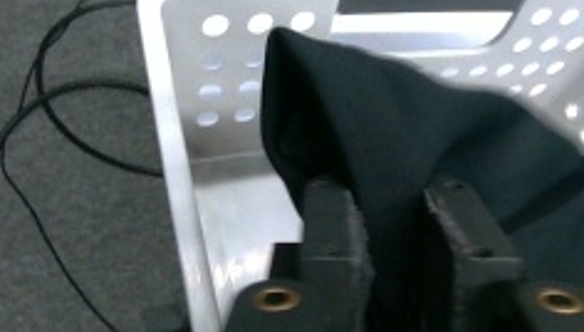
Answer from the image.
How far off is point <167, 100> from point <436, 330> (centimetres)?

10 centimetres

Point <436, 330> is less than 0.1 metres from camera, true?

Yes

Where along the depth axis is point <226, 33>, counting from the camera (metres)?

0.18 metres

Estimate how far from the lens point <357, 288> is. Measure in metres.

0.07 metres

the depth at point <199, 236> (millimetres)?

128 millimetres

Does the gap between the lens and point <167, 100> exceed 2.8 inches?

Yes

